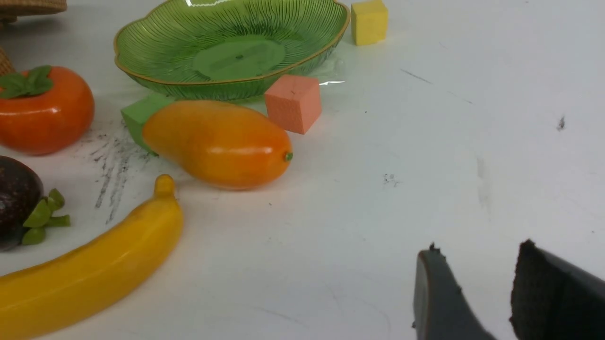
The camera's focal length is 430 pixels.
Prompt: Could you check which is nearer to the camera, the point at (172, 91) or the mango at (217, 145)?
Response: mango at (217, 145)

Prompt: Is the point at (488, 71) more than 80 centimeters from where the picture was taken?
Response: No

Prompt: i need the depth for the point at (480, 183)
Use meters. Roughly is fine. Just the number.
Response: 0.31

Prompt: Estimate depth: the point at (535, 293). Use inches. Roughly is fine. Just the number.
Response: 4

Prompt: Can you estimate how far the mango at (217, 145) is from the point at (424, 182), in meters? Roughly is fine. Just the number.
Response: 0.15

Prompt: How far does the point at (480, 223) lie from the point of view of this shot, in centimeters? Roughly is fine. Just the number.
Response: 28

